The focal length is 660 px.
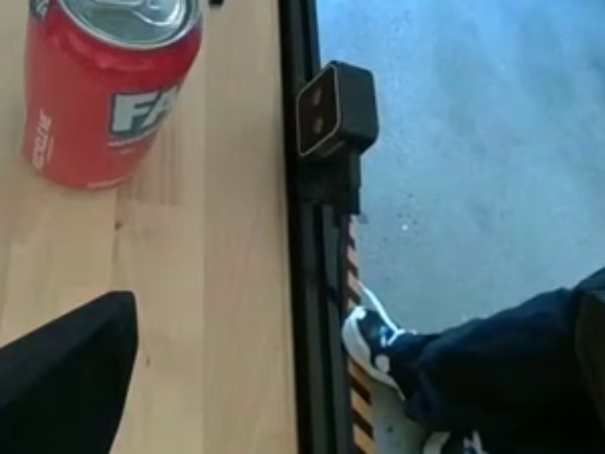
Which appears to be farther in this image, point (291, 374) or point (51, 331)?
point (291, 374)

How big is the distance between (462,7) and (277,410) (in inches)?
68.02

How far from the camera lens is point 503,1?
1935 mm

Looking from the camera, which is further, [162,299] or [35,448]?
[162,299]

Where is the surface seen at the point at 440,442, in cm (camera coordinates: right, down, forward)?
(25.6, 40.0, 122.9)

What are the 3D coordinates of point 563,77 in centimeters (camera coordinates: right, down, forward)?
(77.4, -44.4, 193.2)

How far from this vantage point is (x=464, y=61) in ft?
5.778

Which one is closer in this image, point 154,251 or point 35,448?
point 35,448

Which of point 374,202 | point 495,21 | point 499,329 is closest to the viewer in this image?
point 499,329

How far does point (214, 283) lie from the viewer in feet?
1.126

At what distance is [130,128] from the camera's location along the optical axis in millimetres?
275

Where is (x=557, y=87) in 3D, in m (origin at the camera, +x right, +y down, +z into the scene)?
(0.744, -0.407, 1.901)

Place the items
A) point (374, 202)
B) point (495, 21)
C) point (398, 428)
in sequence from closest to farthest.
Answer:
point (398, 428) → point (374, 202) → point (495, 21)

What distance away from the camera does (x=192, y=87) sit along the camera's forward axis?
0.378 metres

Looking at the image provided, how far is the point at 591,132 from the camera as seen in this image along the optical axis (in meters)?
1.898

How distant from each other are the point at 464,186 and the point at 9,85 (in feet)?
4.523

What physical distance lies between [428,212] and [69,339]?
1.465 metres

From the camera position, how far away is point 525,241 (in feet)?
5.321

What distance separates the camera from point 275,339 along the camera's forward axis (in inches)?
13.70

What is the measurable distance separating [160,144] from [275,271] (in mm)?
94

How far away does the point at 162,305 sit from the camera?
0.327m

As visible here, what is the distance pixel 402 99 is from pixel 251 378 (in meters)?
1.355

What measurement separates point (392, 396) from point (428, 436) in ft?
0.334
